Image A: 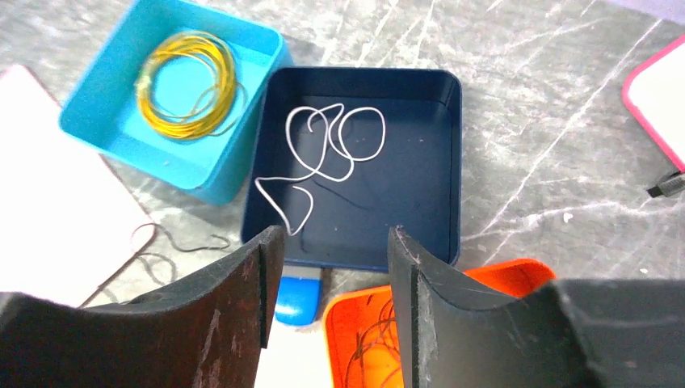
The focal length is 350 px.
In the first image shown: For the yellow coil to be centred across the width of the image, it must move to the right.
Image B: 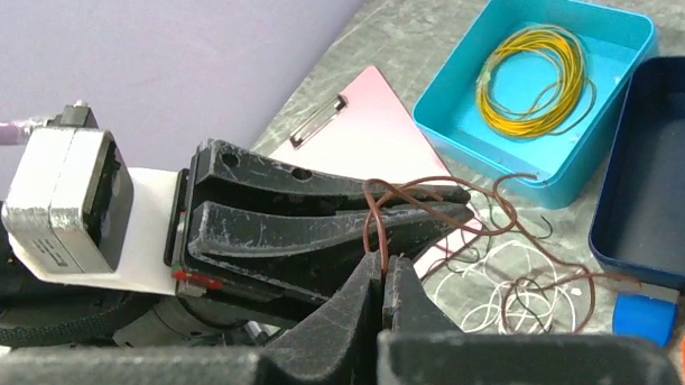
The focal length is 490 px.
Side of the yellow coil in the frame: right.
